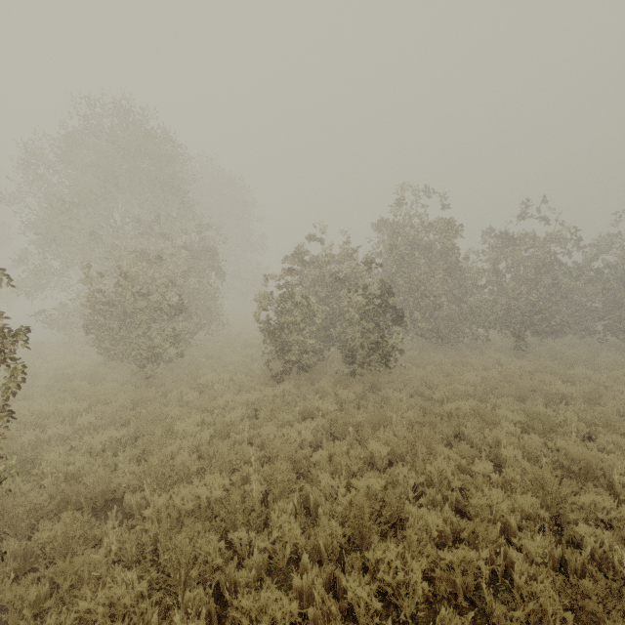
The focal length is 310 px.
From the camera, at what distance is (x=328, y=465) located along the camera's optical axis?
19.3 ft

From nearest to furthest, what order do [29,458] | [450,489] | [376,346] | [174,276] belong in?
[450,489]
[29,458]
[376,346]
[174,276]

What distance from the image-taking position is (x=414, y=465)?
5887 millimetres

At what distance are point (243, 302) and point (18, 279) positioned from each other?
21.4m

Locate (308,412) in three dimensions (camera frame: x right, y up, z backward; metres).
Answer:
(-0.12, -2.80, -8.74)

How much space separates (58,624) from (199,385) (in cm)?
774

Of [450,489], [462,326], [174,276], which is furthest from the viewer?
[462,326]

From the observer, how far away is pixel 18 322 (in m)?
25.4

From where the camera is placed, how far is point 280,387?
939 centimetres

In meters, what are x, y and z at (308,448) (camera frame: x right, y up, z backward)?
(-0.09, -2.93, -6.71)

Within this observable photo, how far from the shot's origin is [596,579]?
364 centimetres

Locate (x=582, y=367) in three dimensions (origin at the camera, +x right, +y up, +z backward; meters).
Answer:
(10.44, -2.13, -12.09)

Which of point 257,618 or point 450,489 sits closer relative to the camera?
point 257,618

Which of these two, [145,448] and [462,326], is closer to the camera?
[145,448]

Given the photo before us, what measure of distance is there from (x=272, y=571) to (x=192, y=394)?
6.01 meters

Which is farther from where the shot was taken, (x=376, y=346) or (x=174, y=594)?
(x=376, y=346)

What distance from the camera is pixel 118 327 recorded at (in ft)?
35.9

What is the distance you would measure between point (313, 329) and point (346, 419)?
2.97 m

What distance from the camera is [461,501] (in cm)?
523

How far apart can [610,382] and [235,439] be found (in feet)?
39.9

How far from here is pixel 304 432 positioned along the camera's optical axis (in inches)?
281

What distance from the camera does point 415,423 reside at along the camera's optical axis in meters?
8.05

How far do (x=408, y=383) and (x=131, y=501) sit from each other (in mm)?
8677
